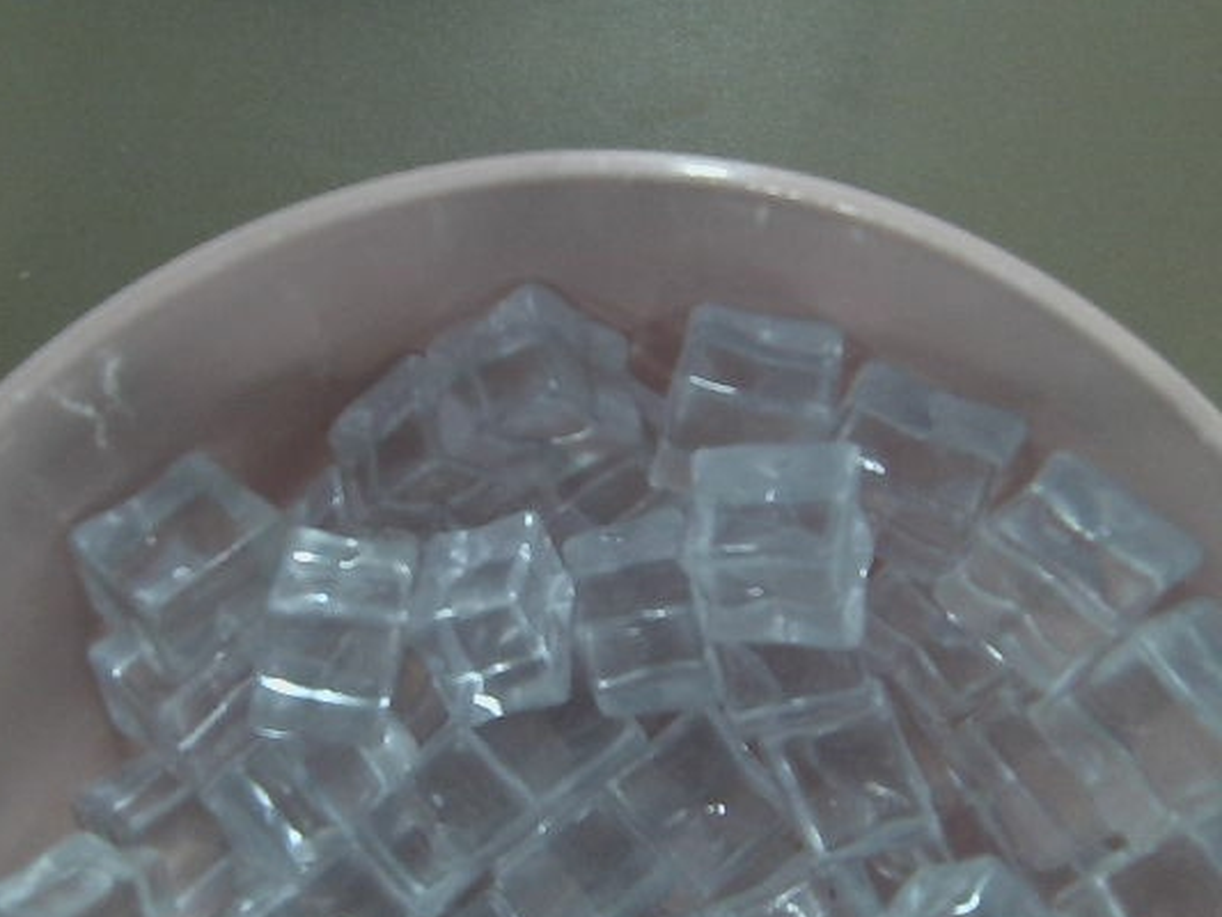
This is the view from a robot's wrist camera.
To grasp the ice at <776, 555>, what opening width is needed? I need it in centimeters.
2.5 centimetres

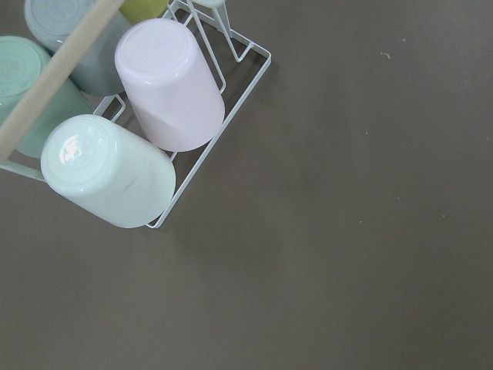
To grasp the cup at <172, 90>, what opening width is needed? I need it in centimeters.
6.2 centimetres

